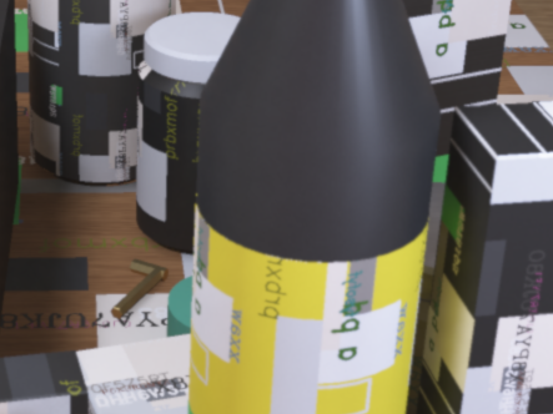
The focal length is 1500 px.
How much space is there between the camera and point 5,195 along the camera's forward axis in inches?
28.05

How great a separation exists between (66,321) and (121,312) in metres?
0.026

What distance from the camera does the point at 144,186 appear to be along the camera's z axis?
0.745 m

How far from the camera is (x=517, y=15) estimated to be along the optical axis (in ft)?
3.531

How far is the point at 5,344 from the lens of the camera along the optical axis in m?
0.673

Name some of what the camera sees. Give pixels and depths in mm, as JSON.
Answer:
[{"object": "jar", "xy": [92, 39], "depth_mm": 764}, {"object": "hex key", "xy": [142, 287], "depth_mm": 712}]

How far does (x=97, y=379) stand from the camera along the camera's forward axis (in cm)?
60.5

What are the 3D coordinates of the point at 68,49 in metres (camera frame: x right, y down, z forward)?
(-0.108, -0.082, 0.769)

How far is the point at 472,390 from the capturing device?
0.500 meters

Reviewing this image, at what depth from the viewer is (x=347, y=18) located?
43.8 centimetres

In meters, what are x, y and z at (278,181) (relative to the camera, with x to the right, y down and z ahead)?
(0.001, -0.008, 0.447)

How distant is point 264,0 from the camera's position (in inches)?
17.61
